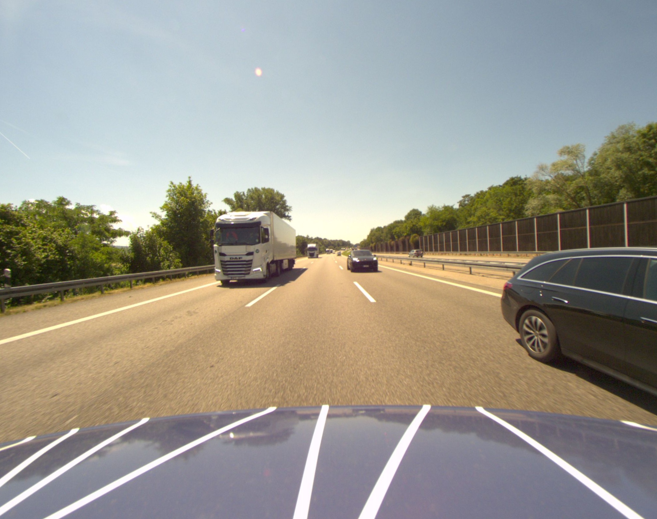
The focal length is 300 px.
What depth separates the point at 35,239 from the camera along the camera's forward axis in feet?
47.0

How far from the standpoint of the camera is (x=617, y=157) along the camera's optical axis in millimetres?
38240

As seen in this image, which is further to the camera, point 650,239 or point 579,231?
point 579,231

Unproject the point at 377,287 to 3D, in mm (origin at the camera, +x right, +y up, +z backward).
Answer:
(2048, -1199, -12671)

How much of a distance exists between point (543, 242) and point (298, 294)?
131ft

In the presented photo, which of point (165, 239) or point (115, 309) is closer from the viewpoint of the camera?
point (115, 309)

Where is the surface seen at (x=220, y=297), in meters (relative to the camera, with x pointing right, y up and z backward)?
(-4.15, -1.48, -11.48)

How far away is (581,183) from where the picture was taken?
135 ft

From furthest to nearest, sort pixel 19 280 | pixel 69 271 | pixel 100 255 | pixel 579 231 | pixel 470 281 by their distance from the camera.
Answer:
1. pixel 579 231
2. pixel 100 255
3. pixel 69 271
4. pixel 19 280
5. pixel 470 281

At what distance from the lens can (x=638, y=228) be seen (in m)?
27.2

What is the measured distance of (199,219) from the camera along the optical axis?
96.4 feet

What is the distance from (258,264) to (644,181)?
4949cm

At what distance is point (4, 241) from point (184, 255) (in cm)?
1428

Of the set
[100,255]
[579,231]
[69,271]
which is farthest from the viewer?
[579,231]

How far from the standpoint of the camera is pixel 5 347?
19.0 feet

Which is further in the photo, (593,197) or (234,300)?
(593,197)

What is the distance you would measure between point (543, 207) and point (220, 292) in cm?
5616

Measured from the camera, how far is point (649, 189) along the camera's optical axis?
135 ft

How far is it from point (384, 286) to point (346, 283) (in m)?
2.36

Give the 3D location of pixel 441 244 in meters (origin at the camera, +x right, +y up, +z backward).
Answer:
(27.97, 3.66, -74.51)

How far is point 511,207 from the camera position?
59.9m

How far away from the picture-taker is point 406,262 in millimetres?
33219

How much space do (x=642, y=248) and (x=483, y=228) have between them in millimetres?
27466
